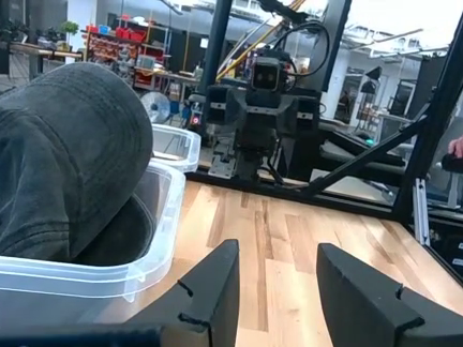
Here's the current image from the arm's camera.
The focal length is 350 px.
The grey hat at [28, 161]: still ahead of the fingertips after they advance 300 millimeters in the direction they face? no
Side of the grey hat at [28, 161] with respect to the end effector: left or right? left
